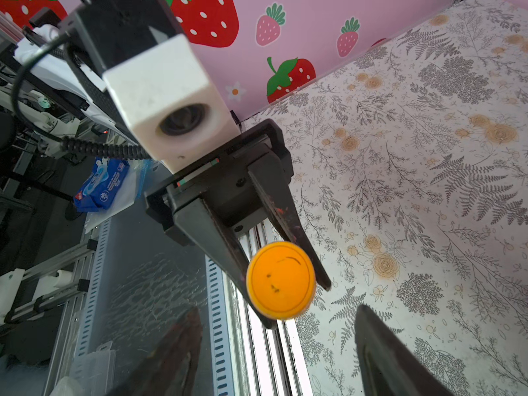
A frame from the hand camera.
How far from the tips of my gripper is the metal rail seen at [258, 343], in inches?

Around 14.5 in, I'd say.

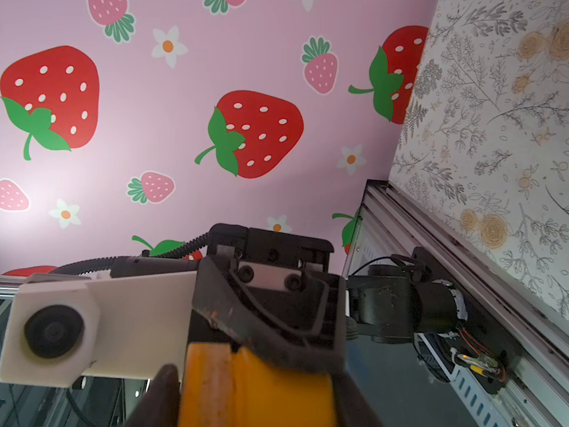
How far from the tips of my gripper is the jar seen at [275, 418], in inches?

Around 1.0 in, I'd say.

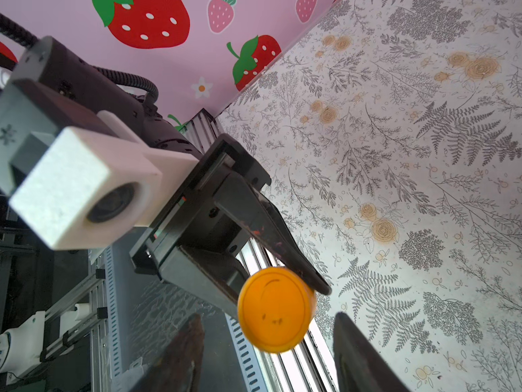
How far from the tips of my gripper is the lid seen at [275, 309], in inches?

Around 0.3 in, I'd say.

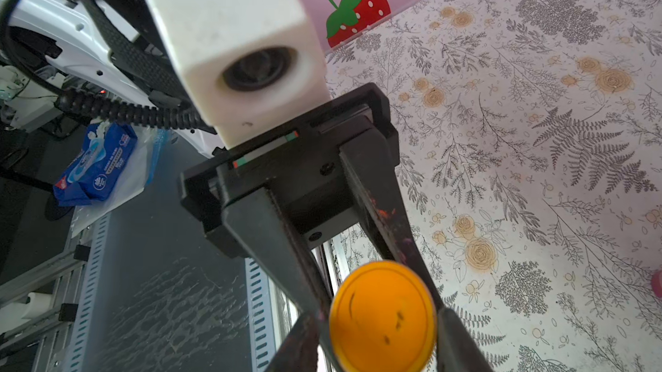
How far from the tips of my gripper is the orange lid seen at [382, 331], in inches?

Around 0.5 in, I'd say.

